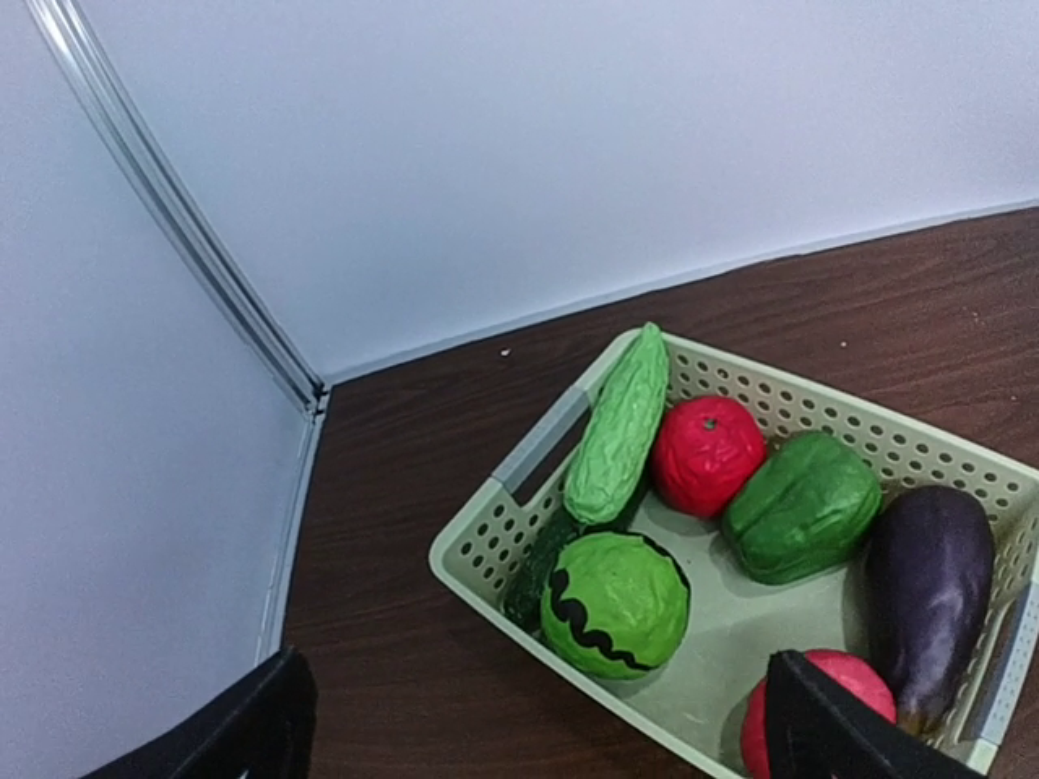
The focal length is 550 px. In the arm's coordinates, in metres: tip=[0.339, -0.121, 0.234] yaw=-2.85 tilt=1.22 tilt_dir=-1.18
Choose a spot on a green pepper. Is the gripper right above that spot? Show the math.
Green pepper: at (802, 505)
Where the gripper would land: below the image
Gap right in the image ≈ 0.102 m
Gap up in the image ≈ 0.121 m
Image right, in the arm's axes = (cos(yaw), sin(yaw)) = (cos(-2.85), sin(-2.85)) = (-0.958, -0.287)
Image up, in the arm's axes = (-sin(yaw), cos(yaw)) = (0.287, -0.958)
Move = gap right · image right + gap up · image up = 0.102 · (-0.958, -0.287) + 0.121 · (0.287, -0.958) = (-0.063, -0.145) m
New position = tip + move = (0.339, -0.121) + (-0.063, -0.145) = (0.276, -0.266) m
Length of the move = √((-0.063)² + (-0.145)²) = 0.158 m
Lined up (within 0.02 m)? 0.158 ≥ 0.02, so no
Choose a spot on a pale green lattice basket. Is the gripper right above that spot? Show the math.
Pale green lattice basket: at (487, 576)
Where the gripper would land: below the image
Gap right in the image ≈ -0.084 m
Gap up in the image ≈ 0.126 m
Image right, in the arm's axes = (cos(yaw), sin(yaw)) = (cos(-2.85), sin(-2.85)) = (-0.958, -0.287)
Image up, in the arm's axes = (-sin(yaw), cos(yaw)) = (0.287, -0.958)
Move = gap right · image right + gap up · image up = -0.084 · (-0.958, -0.287) + 0.126 · (0.287, -0.958) = (0.117, -0.097) m
New position = tip + move = (0.339, -0.121) + (0.117, -0.097) = (0.456, -0.218) m
Length of the move = √(0.117² + (-0.097)²) = 0.152 m
Lined up (within 0.02 m)? 0.152 ≥ 0.02, so no
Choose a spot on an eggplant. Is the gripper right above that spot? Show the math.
Eggplant: at (927, 576)
Where the gripper would land: below the image
Gap right in the image ≈ 0.154 m
Gap up in the image ≈ 0.062 m
Image right, in the arm's axes = (cos(yaw), sin(yaw)) = (cos(-2.85), sin(-2.85)) = (-0.958, -0.287)
Image up, in the arm's axes = (-sin(yaw), cos(yaw)) = (0.287, -0.958)
Move = gap right · image right + gap up · image up = 0.154 · (-0.958, -0.287) + 0.062 · (0.287, -0.958) = (-0.130, -0.104) m
New position = tip + move = (0.339, -0.121) + (-0.130, -0.104) = (0.209, -0.225) m
Length of the move = √((-0.130)² + (-0.104)²) = 0.166 m
Lined up (within 0.02 m)? 0.166 ≥ 0.02, so no
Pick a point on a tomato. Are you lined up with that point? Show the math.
Tomato: at (708, 453)
Where the gripper would land: below the image
Gap right in the image ≈ 0.058 m
Gap up in the image ≈ 0.165 m
Image right, in the arm's axes = (cos(yaw), sin(yaw)) = (cos(-2.85), sin(-2.85)) = (-0.958, -0.287)
Image up, in the arm's axes = (-sin(yaw), cos(yaw)) = (0.287, -0.958)
Move = gap right · image right + gap up · image up = 0.058 · (-0.958, -0.287) + 0.165 · (0.287, -0.958) = (-0.008, -0.175) m
New position = tip + move = (0.339, -0.121) + (-0.008, -0.175) = (0.331, -0.296) m
Length of the move = √((-0.008)² + (-0.175)²) = 0.175 m
Lined up (within 0.02 m)? 0.175 ≥ 0.02, so no
